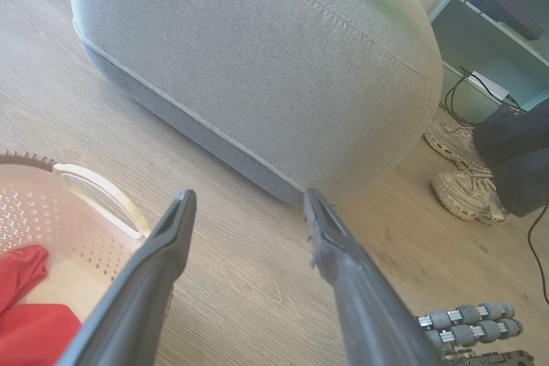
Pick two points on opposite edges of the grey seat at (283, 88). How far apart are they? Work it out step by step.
Real size ≈ 48.9 cm
Opposite edges: (124, 88), (440, 88)
Size in pixels = 440 - 124 = 316 px
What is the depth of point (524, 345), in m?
0.602
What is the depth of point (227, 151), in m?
0.471
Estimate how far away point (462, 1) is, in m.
1.207
